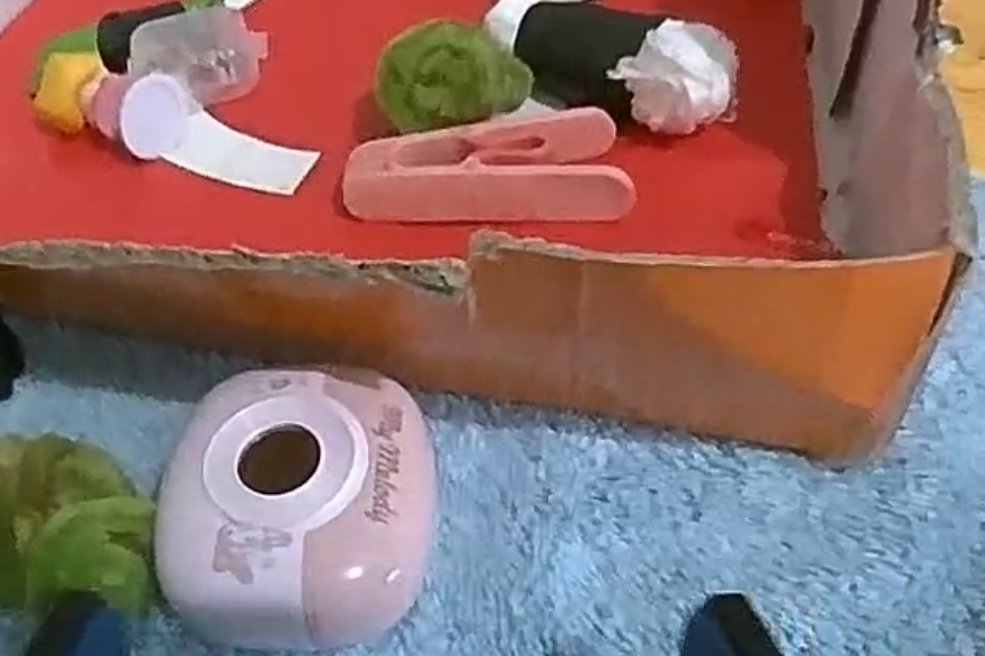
(1) After rotating the image a quarter turn to the right, would the pink clip sit below or above the green yarn scrunchie?
Solution: below
(2) Which side of the frame should the arm head for if it wants to avoid the pink case at (299, 527): left or right?
Solution: right
(3) From the camera's view, is the claim 'the green yarn scrunchie is not left of the pink clip' mistaken?
Solution: yes
(4) If each object's y is its pixel distance from the top edge of the image, which is nearer zero, the black roll or the pink clip?
Solution: the black roll
